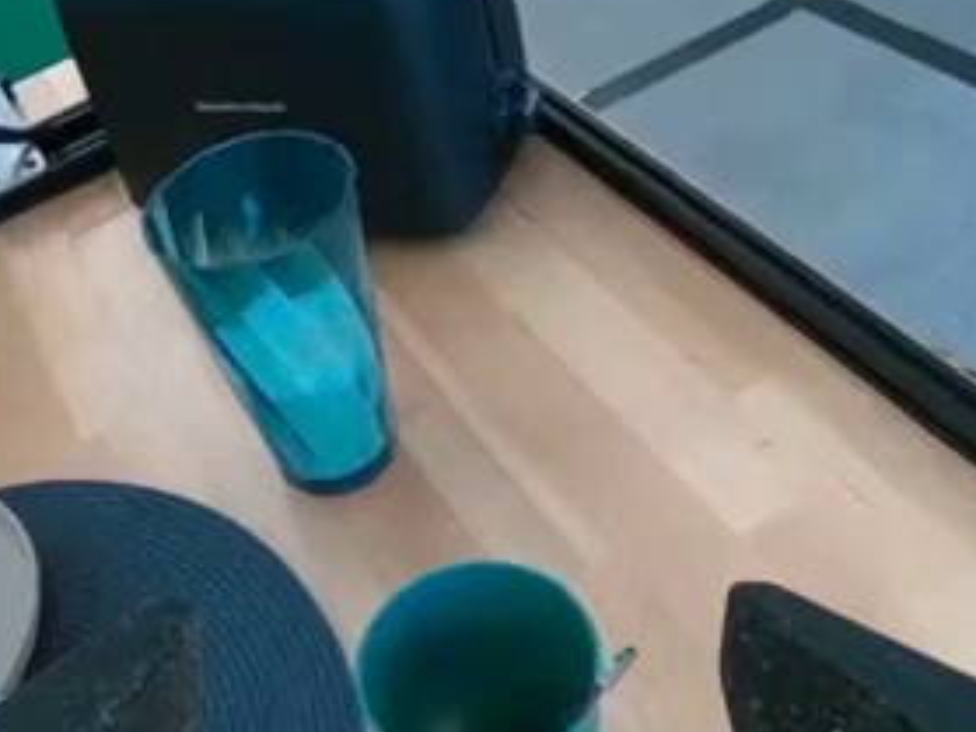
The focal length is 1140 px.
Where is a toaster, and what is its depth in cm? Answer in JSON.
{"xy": [278, 12], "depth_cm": 57.2}
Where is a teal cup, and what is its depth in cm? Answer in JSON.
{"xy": [488, 663], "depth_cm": 41.2}
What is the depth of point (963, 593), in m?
0.446
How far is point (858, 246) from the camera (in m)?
1.754
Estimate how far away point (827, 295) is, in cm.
54.9
